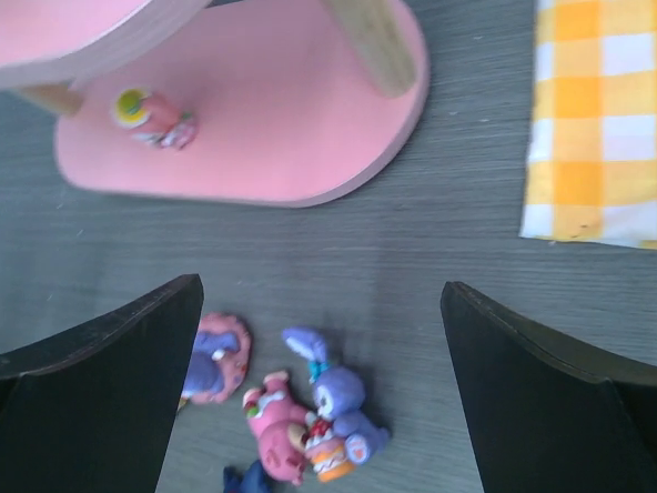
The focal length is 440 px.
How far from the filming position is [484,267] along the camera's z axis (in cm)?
26.1

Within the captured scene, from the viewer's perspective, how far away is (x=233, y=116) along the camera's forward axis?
0.342 m

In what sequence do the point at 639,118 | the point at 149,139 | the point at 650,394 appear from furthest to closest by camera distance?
the point at 149,139 > the point at 639,118 > the point at 650,394

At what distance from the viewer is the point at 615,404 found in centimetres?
6.2

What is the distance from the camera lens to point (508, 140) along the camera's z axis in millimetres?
271

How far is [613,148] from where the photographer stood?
237mm

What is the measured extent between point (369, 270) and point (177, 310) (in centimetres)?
17.9

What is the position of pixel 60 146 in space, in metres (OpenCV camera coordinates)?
(-0.279, -0.105, 0.445)

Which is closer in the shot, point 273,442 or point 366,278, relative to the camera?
point 273,442

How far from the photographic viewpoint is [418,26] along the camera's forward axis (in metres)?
0.319

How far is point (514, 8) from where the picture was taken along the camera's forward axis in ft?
0.951

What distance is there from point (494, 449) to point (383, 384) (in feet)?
0.556

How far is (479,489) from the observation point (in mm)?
234

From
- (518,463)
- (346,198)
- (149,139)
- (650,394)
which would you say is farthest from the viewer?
(149,139)

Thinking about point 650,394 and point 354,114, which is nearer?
point 650,394

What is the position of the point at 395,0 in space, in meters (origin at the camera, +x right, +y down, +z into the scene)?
(0.047, -0.172, 0.299)

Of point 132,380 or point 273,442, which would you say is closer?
point 132,380

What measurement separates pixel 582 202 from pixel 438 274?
0.089m

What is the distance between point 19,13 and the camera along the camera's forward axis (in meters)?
0.182

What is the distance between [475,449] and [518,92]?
0.234 m

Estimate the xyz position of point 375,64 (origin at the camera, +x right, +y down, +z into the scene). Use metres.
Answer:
(0.028, -0.106, 0.252)

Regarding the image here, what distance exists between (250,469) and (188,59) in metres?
0.336

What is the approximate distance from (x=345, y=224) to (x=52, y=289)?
32.8 centimetres
